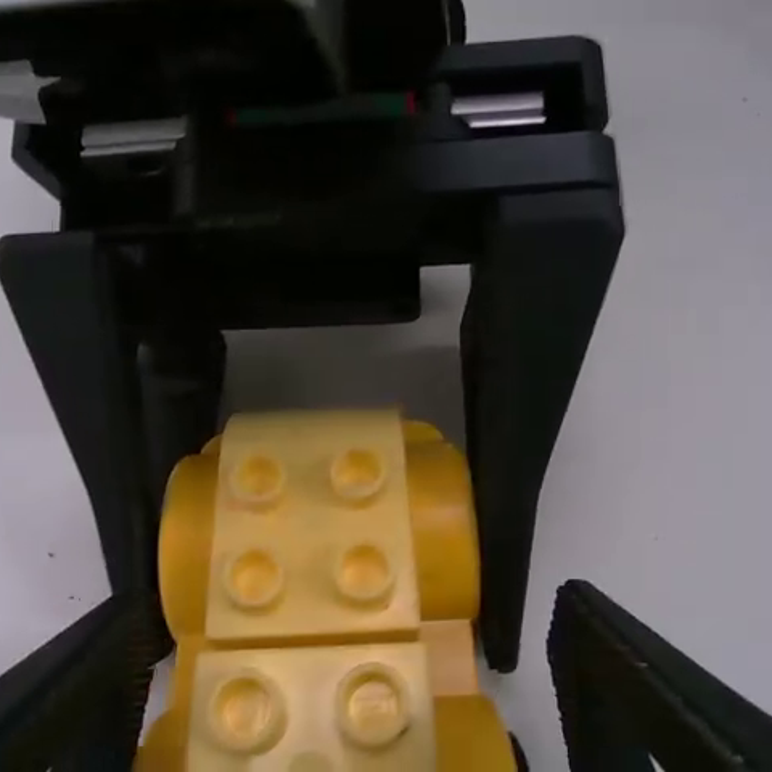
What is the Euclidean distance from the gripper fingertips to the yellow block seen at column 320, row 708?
1.4 centimeters
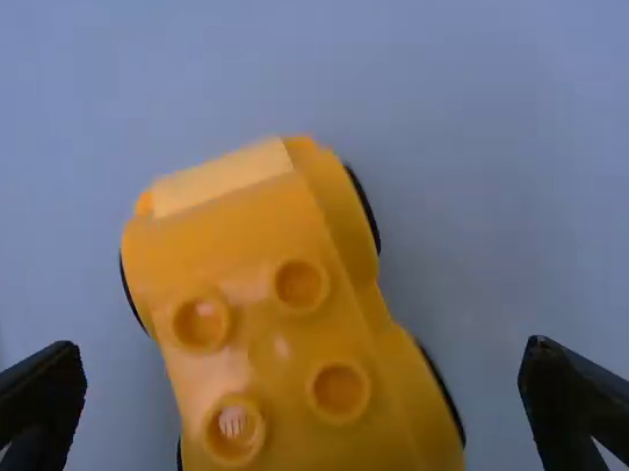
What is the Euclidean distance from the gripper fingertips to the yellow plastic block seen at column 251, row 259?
2.9 centimeters
